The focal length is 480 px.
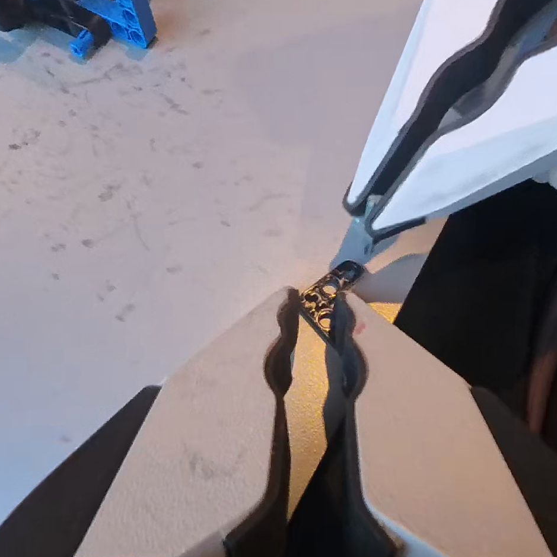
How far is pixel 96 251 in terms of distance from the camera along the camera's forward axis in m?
0.17

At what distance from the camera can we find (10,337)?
0.15 m

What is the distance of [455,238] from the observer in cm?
16.5

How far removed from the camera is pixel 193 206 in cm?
17.1

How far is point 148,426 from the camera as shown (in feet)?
0.28

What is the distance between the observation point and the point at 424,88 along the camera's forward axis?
4.89 inches

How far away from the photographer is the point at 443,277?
0.518 feet

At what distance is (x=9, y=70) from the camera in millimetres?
198
